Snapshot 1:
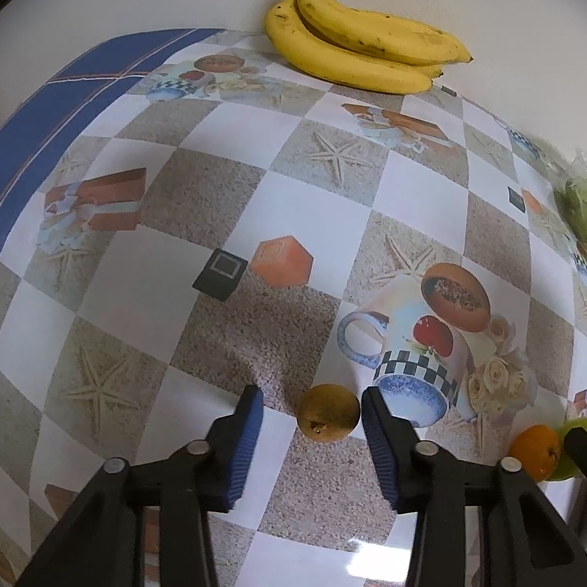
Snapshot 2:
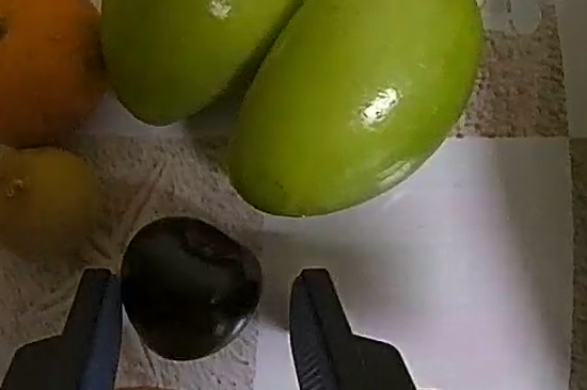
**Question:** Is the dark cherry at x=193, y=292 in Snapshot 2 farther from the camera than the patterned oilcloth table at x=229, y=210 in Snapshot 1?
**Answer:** no

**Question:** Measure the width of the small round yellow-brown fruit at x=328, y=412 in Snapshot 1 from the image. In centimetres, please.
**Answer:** 2.6 cm

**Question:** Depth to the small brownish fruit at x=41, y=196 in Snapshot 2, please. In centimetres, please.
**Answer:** 12.9 cm

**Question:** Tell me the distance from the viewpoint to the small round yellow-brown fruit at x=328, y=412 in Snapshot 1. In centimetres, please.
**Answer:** 11.0 cm

